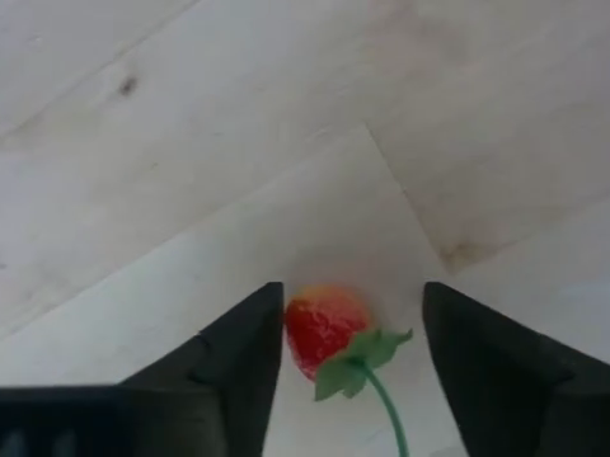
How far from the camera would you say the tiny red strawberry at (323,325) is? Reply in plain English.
It's 98 mm away.
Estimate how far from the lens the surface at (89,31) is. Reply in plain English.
Roughly 108 mm from the viewpoint.
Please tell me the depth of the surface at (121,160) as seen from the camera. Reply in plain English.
Maybe 114 mm.
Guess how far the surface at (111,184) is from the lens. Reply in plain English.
About 115 mm.
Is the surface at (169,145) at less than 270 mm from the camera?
Yes.
